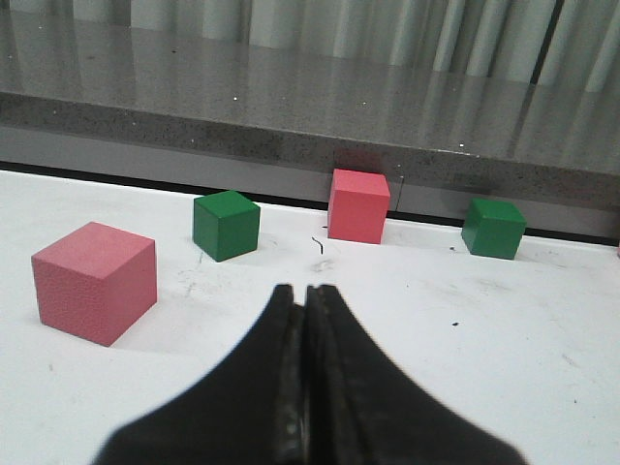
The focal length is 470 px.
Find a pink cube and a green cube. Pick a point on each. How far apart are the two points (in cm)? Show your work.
Pink cube: at (97, 281), depth ≈ 31.7 cm
Green cube: at (226, 224), depth ≈ 44.3 cm
Difference across the image ≈ 7.1 cm
Depth difference = 44.3 − 31.7 = 12.6 cm
Straight-line distance = √(difference across the image² + depth difference²) = √(7.1² + 12.6²) = 14.5 cm
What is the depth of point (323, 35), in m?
1.123
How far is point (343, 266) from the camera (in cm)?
47.8
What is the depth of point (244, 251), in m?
0.472
